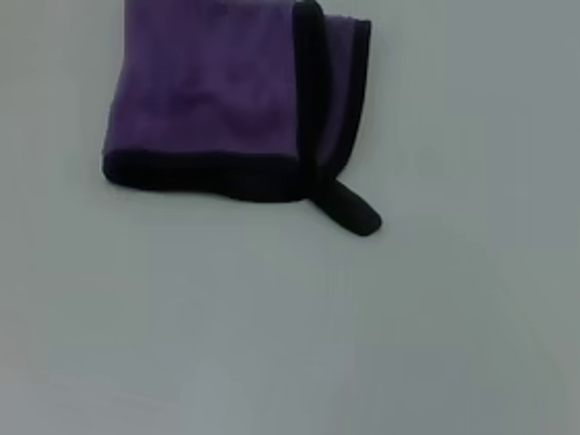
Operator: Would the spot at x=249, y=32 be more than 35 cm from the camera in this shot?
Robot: Yep
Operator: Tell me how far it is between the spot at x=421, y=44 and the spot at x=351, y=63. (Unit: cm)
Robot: ~4.4 cm
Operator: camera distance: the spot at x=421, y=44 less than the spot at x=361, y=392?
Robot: Nope
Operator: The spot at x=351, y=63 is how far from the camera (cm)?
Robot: Roughly 59.7 cm from the viewpoint.
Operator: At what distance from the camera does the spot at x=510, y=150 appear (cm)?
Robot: It's roughly 58.6 cm from the lens.
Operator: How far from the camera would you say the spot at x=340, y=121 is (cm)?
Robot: Roughly 58.1 cm.
